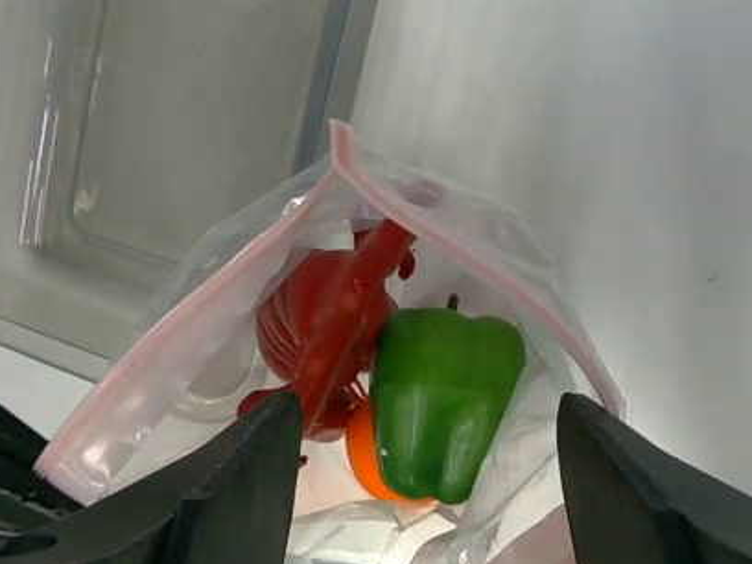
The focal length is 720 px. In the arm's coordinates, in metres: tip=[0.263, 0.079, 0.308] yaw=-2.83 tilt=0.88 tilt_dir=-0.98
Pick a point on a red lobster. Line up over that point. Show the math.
Red lobster: at (314, 358)
Where the gripper would land: (592, 330)
Error right in the image: about -0.041 m
Error up in the image: about 0.008 m (as if seen from straight overhead; perspective puts the point's pixel below the landing spot)
Image right, in the arm's axes = (cos(yaw), sin(yaw)) = (cos(-2.83), sin(-2.83)) = (-0.952, -0.307)
Image up, in the arm's axes = (-sin(yaw), cos(yaw)) = (0.307, -0.952)
Move = error right * image right + error up * image up = -0.041 * (-0.952, -0.307) + 0.008 * (0.307, -0.952) = (0.041, 0.005) m
New position = tip + move = (0.263, 0.079) + (0.041, 0.005) = (0.304, 0.084) m
Distance to move = sqrt(0.041^2 + 0.005^2) = 0.041 m
Already lined up (within 0.02 m)? 0.041 >= 0.02, so no
